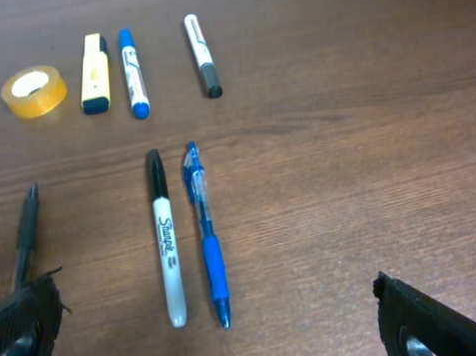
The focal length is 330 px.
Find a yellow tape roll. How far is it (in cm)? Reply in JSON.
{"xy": [35, 90], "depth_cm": 30.8}
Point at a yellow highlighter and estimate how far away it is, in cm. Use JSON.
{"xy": [95, 82], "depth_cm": 31.2}
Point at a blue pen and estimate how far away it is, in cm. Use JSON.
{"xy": [193, 169], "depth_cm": 25.1}
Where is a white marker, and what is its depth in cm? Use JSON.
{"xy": [168, 252], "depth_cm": 20.9}
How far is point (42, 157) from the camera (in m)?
0.280
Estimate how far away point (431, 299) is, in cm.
7.6
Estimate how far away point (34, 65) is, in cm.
36.1
